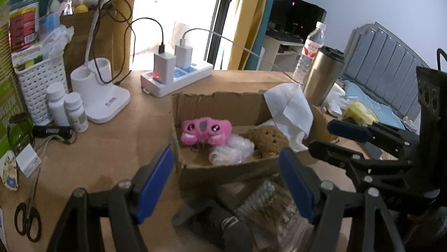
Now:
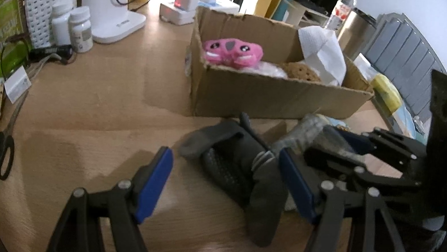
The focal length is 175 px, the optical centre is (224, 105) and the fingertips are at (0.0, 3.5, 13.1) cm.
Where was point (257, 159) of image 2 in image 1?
[224, 223]
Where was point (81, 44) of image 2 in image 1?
[78, 126]
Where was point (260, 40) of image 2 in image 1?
[229, 111]
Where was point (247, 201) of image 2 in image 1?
[223, 249]
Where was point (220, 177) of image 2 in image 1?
[202, 234]
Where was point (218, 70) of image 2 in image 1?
[192, 168]
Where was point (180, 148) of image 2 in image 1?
[172, 220]
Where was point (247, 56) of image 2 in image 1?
[217, 136]
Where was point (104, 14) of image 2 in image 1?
[93, 94]
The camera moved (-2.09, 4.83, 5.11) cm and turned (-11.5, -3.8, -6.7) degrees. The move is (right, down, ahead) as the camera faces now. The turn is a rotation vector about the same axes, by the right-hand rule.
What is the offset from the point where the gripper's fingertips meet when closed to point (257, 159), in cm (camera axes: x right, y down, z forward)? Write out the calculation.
Match in image 1: (224, 223)
Lens distortion: too large to triangulate
Depth ≈ 11.1 cm
Right of the camera ≈ 2.2 cm
Down from the camera ≈ 3.6 cm
Offset = (right, down, depth) − fingertips = (2.2, 3.6, 11.1) − (0.0, 3.5, 13.1) = (2.2, 0.1, -2.0) cm
Between the fingers? maybe
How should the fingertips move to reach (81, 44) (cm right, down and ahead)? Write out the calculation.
Match in image 1: (78, 126)
Lens distortion: too large to triangulate
Depth ≈ 16.7 cm
Right of the camera ≈ -19.7 cm
Down from the camera ≈ -8.3 cm
Offset = (right, down, depth) − fingertips = (-19.7, -8.3, 16.7) − (0.0, 3.5, 13.1) = (-19.7, -11.8, 3.6) cm
Between the fingers? no
